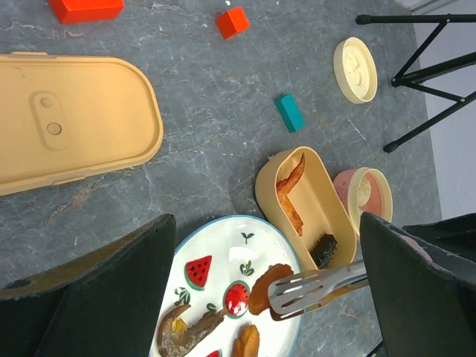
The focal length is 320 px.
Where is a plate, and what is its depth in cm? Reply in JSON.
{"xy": [238, 245], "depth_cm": 36.9}
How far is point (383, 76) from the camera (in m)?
0.687
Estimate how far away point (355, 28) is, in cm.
62.0
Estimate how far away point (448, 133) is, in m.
0.846
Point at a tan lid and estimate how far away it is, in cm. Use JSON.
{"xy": [56, 122], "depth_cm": 25.6}
